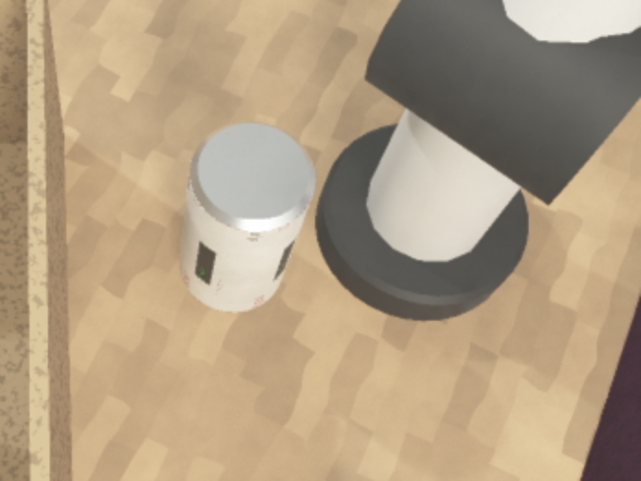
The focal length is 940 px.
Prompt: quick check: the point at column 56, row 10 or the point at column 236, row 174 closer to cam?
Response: the point at column 236, row 174

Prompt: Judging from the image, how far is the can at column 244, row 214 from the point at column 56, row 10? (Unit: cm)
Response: around 28.3 centimetres

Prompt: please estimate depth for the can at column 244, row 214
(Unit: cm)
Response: around 47.8 centimetres

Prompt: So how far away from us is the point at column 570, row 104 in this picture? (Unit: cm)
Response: around 42.0 centimetres

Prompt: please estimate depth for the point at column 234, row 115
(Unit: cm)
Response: around 64.8 centimetres

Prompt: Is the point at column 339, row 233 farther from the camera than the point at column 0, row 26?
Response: yes

